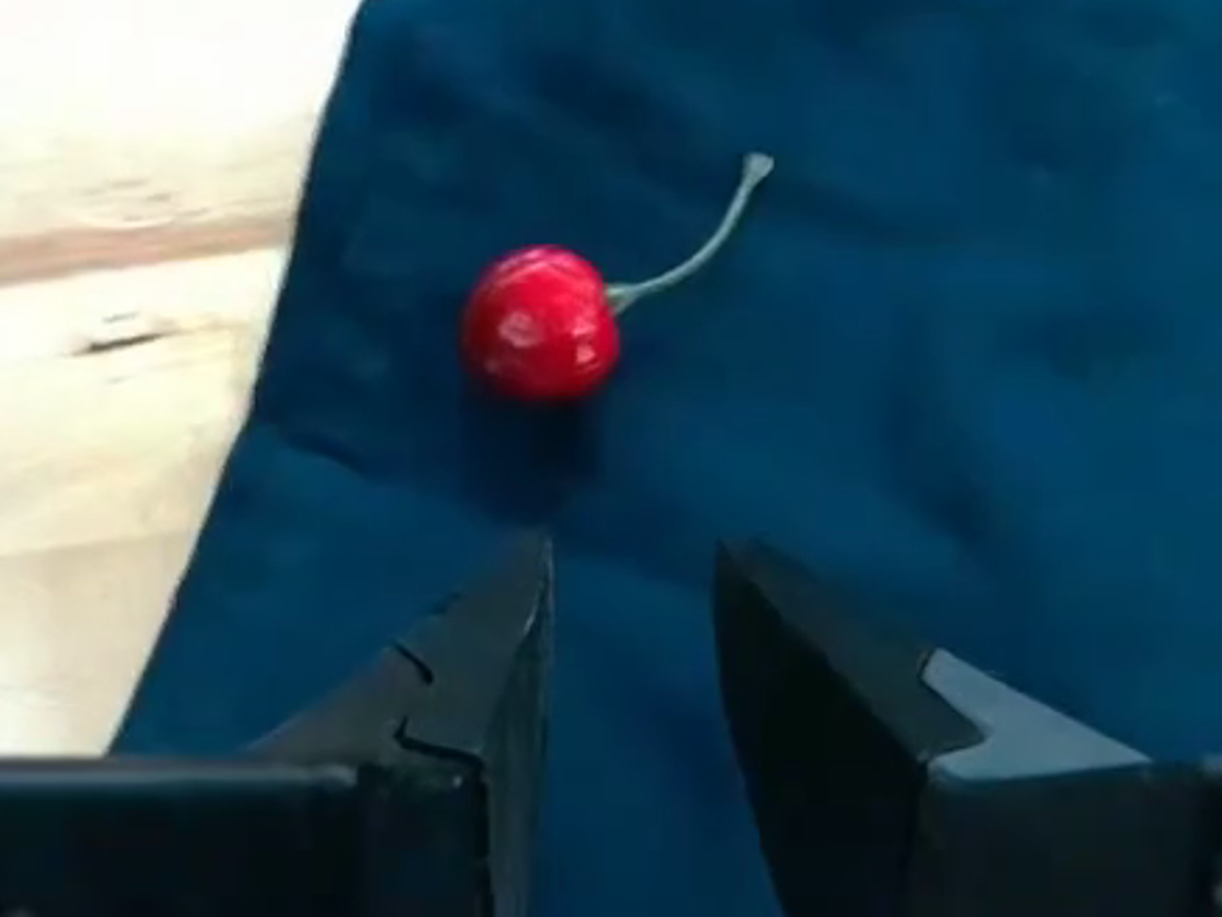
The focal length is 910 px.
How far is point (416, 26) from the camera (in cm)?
13.6
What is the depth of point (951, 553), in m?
0.126
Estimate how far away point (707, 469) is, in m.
0.132
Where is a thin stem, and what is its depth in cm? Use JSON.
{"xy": [629, 290], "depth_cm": 13.5}
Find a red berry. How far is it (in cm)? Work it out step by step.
Position in the image: (542, 332)
Opposite edges: (463, 323), (615, 323)
Size in pixels = 615 - 463 = 152 px
Actual size: about 2.1 cm
Distance = focal length * actual size / size in pixels = 910 * 2.1 / 152 = 12.6 cm
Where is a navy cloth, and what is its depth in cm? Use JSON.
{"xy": [1041, 374], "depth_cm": 13.1}
